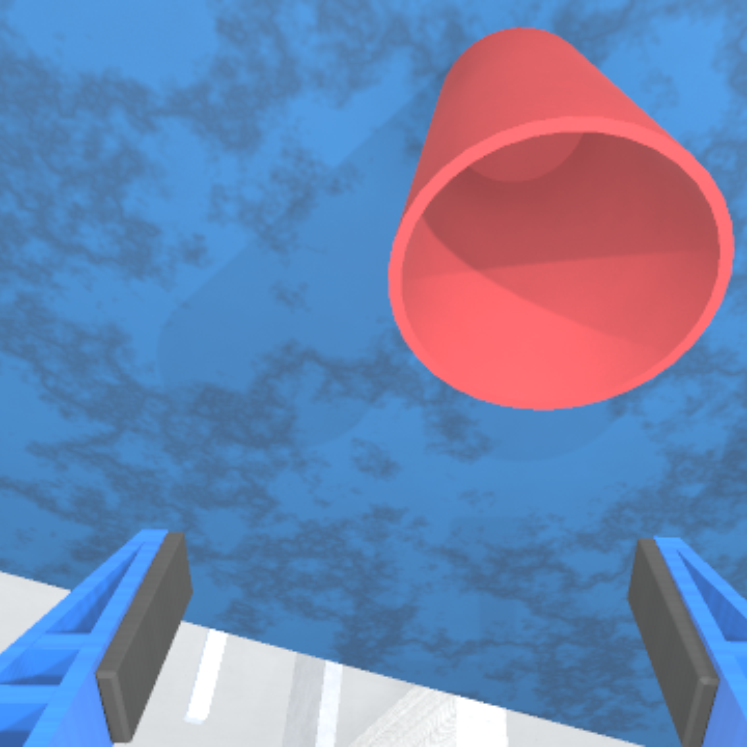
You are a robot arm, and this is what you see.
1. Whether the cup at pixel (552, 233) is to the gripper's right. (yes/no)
yes
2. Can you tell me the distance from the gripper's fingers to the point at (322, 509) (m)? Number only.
0.308
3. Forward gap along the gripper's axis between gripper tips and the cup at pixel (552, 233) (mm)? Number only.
159
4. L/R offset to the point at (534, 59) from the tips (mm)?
right 32
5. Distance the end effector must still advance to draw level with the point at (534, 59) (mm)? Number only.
130
